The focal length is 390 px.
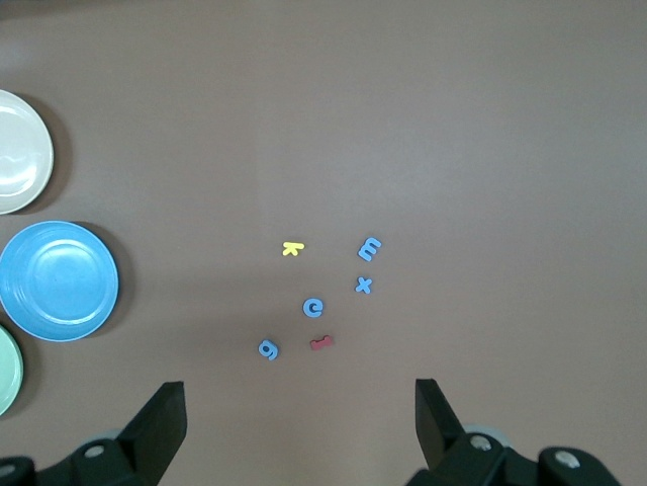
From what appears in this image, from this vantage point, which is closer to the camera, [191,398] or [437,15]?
[437,15]

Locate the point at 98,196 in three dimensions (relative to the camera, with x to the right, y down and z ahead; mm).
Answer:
(-376, -79, 644)

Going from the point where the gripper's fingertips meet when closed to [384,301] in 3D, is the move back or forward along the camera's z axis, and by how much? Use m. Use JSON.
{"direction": "forward", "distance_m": 0.486}

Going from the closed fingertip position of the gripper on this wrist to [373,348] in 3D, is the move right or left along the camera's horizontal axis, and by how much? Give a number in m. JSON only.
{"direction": "right", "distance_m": 0.091}

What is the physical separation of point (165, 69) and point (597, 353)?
2.806 ft

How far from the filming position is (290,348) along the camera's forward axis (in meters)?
0.658

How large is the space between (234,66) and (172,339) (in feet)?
1.516

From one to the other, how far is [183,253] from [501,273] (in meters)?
0.528

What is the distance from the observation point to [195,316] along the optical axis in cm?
65.7

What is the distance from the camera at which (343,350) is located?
658mm

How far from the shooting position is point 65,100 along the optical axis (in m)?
0.633

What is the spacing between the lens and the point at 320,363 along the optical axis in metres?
0.660

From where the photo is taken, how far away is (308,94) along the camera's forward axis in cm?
62.6

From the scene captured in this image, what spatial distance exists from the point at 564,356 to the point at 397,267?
1.054 ft

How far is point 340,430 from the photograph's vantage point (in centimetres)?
66.8

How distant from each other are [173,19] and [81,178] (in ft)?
0.979

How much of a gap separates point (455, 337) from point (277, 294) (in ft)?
1.004

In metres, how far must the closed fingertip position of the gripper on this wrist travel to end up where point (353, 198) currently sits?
0.496

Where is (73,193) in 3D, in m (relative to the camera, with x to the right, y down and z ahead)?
(-0.419, -0.084, 0.644)

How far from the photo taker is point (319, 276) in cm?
64.9

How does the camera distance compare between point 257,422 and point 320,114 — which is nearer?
point 320,114

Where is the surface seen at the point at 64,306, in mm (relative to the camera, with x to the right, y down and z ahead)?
(-439, 103, 651)

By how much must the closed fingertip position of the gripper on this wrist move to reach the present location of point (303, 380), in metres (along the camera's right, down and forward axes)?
(-0.026, 0.170, 0.498)

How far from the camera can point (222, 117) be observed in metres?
0.631
